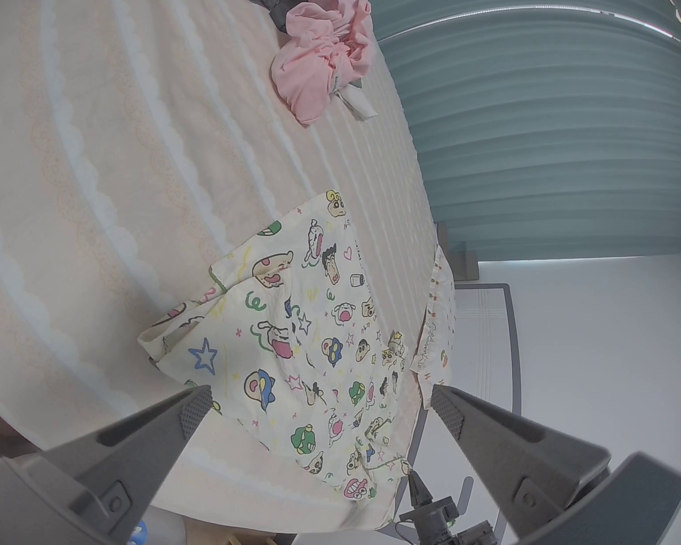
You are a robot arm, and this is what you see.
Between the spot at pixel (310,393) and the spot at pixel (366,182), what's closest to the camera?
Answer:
the spot at pixel (310,393)
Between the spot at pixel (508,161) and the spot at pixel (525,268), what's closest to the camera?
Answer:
the spot at pixel (508,161)
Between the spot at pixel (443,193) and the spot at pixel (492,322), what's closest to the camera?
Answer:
the spot at pixel (492,322)
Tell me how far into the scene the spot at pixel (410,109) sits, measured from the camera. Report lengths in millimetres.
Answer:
about 1192 mm
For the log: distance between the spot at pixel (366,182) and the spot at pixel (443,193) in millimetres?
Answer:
about 1261 mm
